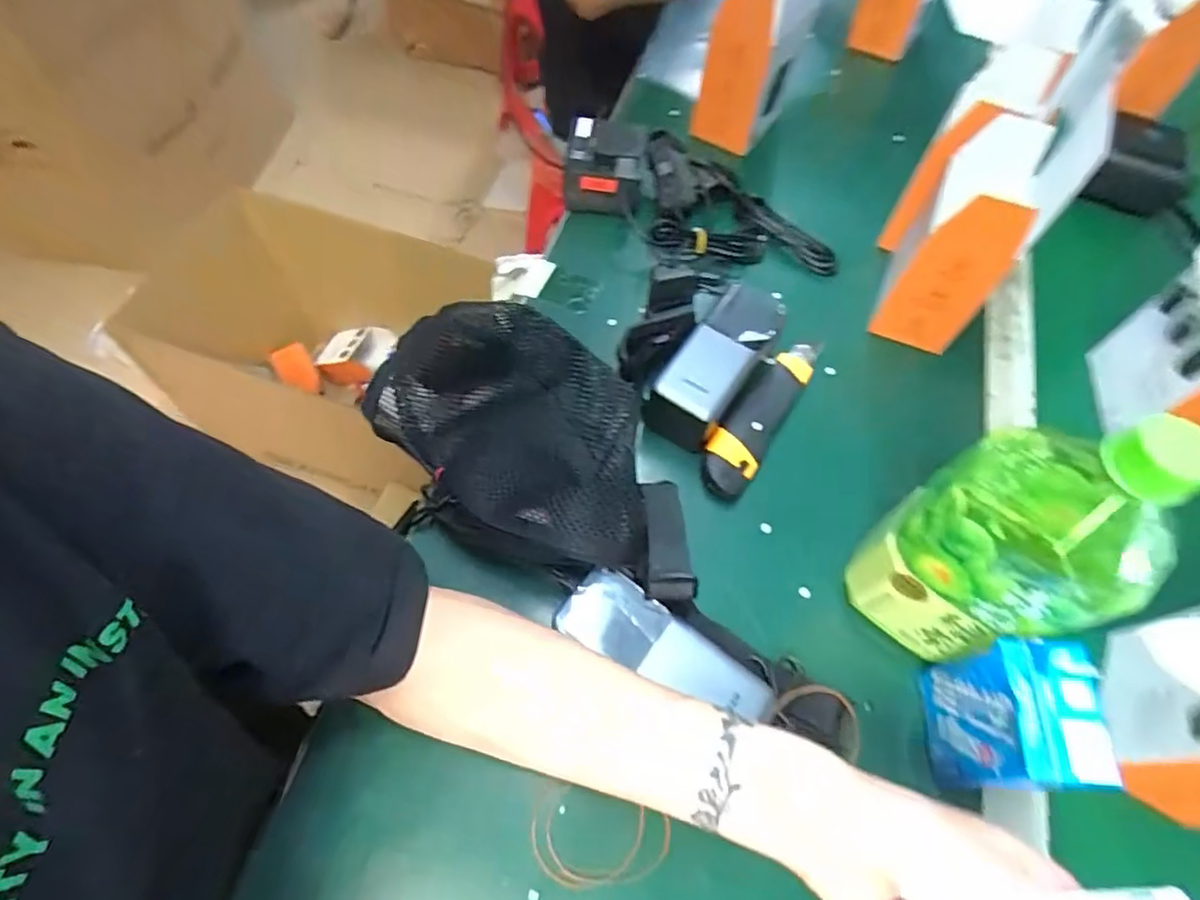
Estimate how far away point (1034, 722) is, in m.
0.32
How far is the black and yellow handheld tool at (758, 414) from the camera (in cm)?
48.0
